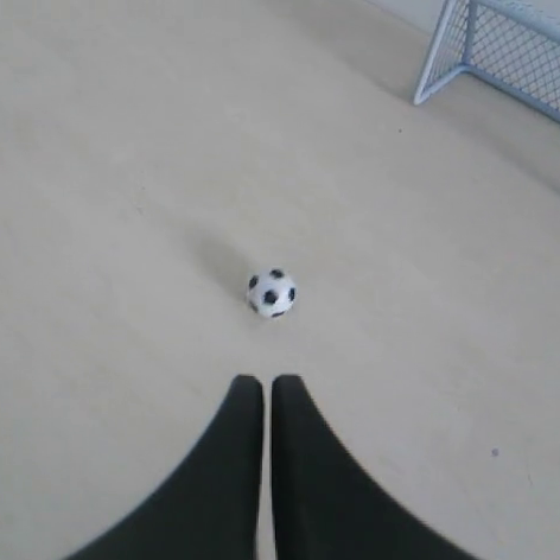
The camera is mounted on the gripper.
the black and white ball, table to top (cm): 2
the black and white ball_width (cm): 4
